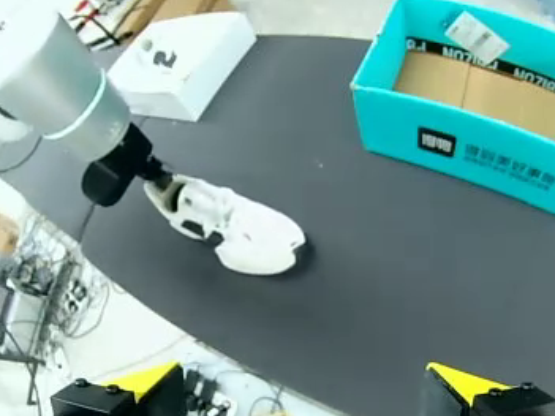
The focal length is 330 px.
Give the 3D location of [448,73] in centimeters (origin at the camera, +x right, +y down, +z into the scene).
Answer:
(32.7, -27.8, 56.6)

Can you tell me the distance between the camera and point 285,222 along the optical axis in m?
0.494

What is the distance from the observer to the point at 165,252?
615 mm

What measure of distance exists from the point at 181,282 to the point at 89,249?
30.7 centimetres

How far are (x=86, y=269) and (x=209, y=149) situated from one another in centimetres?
152.5

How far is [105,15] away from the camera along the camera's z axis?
4.096 m

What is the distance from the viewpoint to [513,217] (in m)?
0.427

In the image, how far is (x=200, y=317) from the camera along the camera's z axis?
1.754 ft

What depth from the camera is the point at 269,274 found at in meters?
0.525

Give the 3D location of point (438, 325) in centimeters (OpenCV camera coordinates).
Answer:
(22.3, 15.9, 40.6)

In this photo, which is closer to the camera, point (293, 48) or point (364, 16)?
point (293, 48)

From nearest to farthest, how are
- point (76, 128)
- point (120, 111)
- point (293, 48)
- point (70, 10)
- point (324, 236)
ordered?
point (76, 128), point (120, 111), point (324, 236), point (293, 48), point (70, 10)

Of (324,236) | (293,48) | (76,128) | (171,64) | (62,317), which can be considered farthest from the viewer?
(62,317)

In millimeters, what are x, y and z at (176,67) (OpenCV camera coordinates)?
(-281, -393, 842)

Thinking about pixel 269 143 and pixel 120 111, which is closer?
pixel 120 111

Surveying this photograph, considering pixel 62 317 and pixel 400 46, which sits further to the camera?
pixel 62 317

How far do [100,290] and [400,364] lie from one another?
171.7 centimetres

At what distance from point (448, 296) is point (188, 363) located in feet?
3.542

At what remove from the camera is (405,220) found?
486mm

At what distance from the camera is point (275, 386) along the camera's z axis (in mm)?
1056

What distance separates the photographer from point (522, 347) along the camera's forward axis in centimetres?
34.6

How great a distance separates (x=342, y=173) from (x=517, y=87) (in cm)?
40.5

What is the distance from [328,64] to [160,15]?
2.056m
